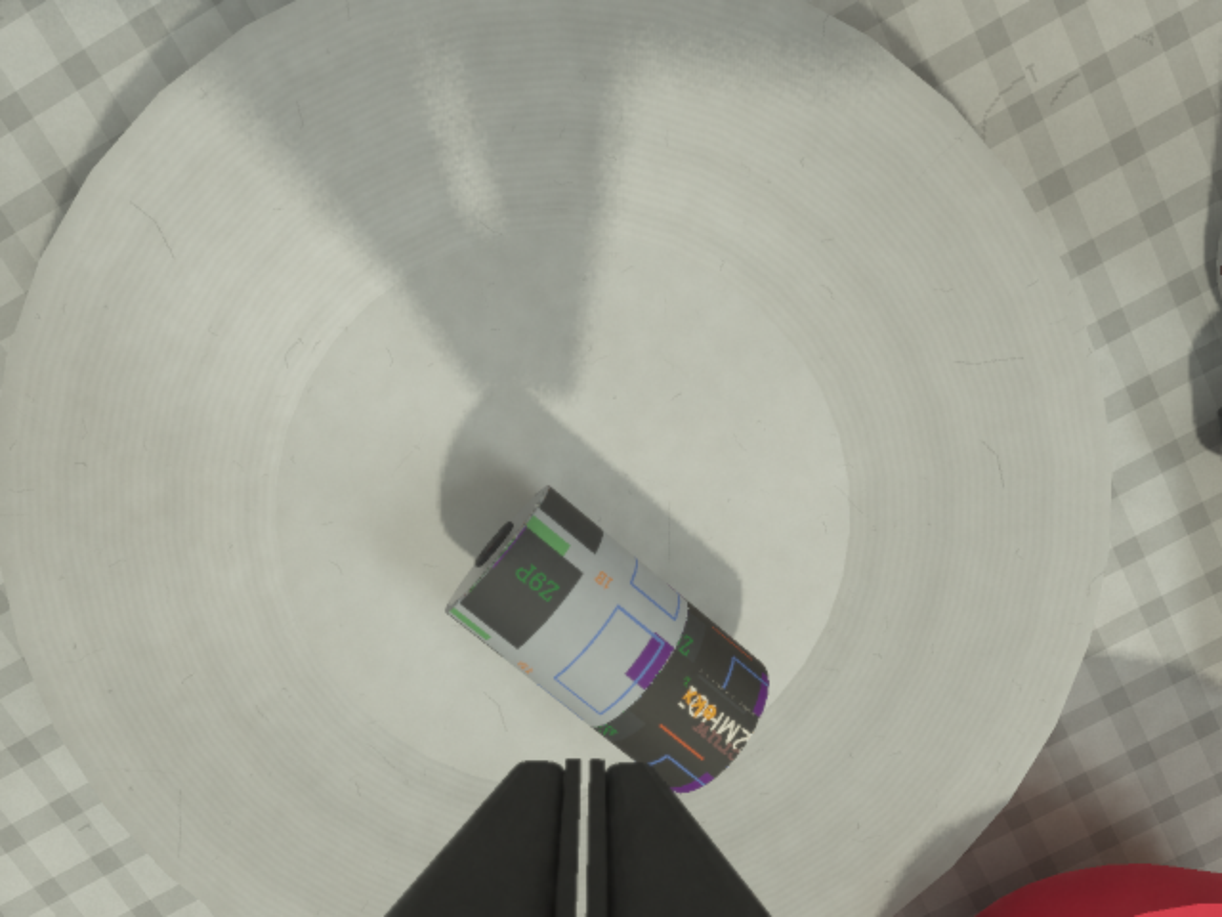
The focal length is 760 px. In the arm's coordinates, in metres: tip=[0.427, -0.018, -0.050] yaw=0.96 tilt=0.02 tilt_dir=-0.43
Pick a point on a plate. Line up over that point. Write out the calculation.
Plate: pixel (508, 331)
Going straight down, the gripper lands at: (587, 678)
Error right in the image: about -0.019 m
Error up in the image: about 0.064 m
Image right, in the arm's axes = (cos(yaw), sin(yaw)) = (cos(0.96), sin(0.96)) = (0.574, 0.819)
Image up, in the arm's axes = (-sin(yaw), cos(yaw)) = (-0.819, 0.574)
Move = error right * image right + error up * image up = -0.019 * (0.574, 0.819) + 0.064 * (-0.819, 0.574) = (-0.063, 0.021) m
Goal = tip + move = (0.427, -0.018) + (-0.063, 0.021) = (0.364, 0.003) m
Length of the move = sqrt((-0.063)^2 + 0.021^2) = 0.066 m
Already lined up (within 0.02 m)? 0.066 >= 0.02, so no
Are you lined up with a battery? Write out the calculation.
Battery: pixel (613, 642)
Going straight down, the gripper lands at: (587, 678)
Error right in the image: about 0.005 m
Error up in the image: about 0.007 m
Image right, in the arm's axes = (cos(yaw), sin(yaw)) = (cos(0.96), sin(0.96)) = (0.574, 0.819)
Image up, in the arm's axes = (-sin(yaw), cos(yaw)) = (-0.819, 0.574)
Move = error right * image right + error up * image up = 0.005 * (0.574, 0.819) + 0.007 * (-0.819, 0.574) = (-0.003, 0.008) m
Goal = tip + move = (0.427, -0.018) + (-0.003, 0.008) = (0.424, -0.010) m
Length of the move = sqrt((-0.003)^2 + 0.008^2) = 0.009 m
Lined up (within 0.02 m)? 0.009 < 0.02, so yes
